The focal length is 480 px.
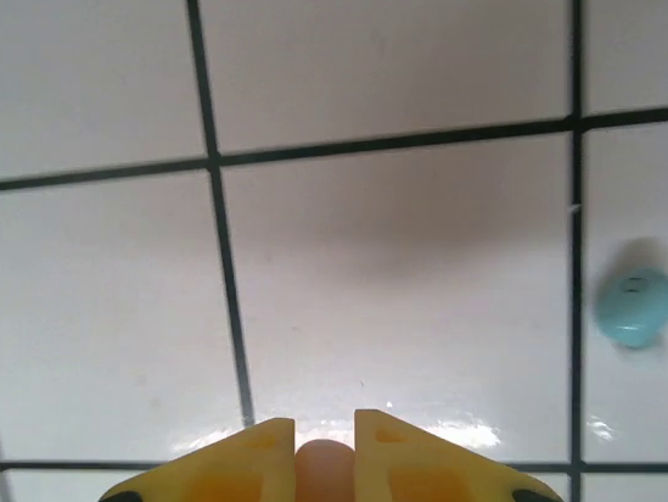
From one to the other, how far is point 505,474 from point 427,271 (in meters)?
0.077

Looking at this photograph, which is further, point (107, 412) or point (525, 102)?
point (107, 412)

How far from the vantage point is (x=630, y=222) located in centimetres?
13.1

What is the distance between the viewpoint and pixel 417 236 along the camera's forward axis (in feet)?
0.451

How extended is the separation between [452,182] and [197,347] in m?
0.092

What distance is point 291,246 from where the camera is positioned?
0.142 meters

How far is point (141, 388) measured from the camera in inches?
6.14

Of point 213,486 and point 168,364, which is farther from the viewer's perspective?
point 168,364

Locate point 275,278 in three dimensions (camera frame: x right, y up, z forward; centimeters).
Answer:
(-1.8, -0.8, 14.4)

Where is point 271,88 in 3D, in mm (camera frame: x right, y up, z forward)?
(-17, 45, 135)

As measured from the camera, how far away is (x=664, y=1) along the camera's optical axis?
121 mm

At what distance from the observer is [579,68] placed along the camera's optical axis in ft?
0.412

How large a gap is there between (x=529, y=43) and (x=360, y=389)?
4.20 inches

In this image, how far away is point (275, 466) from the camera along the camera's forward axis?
0.069 meters

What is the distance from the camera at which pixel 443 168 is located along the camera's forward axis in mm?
133

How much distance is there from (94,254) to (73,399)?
2.09 inches

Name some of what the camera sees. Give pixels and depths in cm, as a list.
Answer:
- light blue earbud (636, 308): 12.2 cm
- small pink earbud (325, 496): 8.8 cm

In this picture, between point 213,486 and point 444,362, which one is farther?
point 444,362
